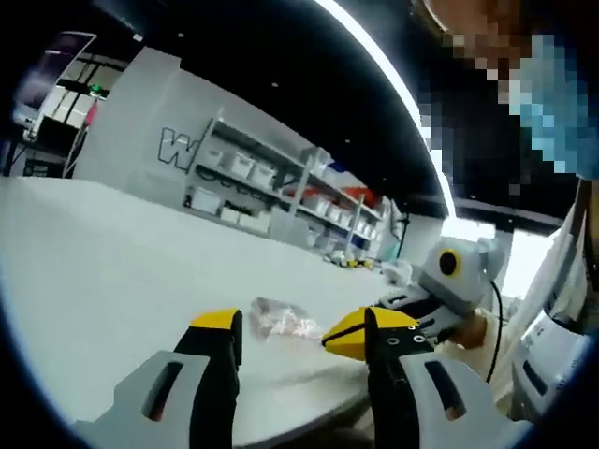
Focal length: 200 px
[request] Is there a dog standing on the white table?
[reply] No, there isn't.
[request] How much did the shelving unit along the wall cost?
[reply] Can't tell from the photo.
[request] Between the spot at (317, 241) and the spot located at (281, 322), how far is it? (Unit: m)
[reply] ~3.50 meters
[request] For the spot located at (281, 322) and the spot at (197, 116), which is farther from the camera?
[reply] The spot at (197, 116) is more distant.
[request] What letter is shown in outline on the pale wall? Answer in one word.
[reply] W
